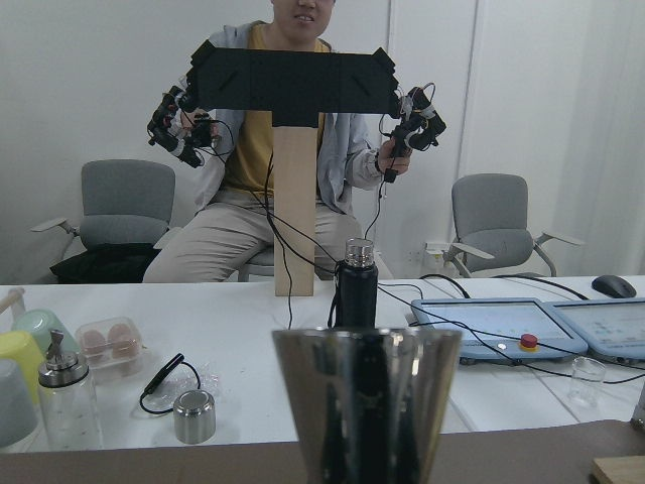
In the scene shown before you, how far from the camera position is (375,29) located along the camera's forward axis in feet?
7.216

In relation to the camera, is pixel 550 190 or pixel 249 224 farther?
pixel 550 190

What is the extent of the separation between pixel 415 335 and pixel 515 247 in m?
2.162

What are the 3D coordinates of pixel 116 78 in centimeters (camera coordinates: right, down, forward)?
(-92.0, -74.2, 208.3)

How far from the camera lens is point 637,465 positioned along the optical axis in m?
0.482

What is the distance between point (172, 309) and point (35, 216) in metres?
1.585

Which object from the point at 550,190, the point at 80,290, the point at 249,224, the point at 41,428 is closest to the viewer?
the point at 41,428

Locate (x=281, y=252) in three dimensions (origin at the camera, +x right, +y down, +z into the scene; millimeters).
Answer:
(-96, 18, 1084)

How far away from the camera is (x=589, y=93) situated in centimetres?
245.1

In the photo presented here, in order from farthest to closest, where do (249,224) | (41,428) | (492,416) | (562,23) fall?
(562,23)
(249,224)
(492,416)
(41,428)

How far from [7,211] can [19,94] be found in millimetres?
543

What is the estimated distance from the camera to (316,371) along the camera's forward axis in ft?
0.440

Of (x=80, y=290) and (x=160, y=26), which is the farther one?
(x=160, y=26)

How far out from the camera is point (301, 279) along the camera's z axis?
1.106 metres

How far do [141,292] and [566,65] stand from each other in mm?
2344

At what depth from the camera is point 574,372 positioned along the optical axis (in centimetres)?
81.0

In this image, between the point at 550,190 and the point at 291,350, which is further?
the point at 550,190

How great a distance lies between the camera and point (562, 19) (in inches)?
90.70

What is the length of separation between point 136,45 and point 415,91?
5.007ft

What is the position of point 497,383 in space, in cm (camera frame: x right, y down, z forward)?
(30.3, 24.1, 81.4)

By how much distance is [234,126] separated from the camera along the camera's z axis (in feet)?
4.536

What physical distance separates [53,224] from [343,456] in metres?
2.187

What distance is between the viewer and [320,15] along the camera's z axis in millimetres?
1267
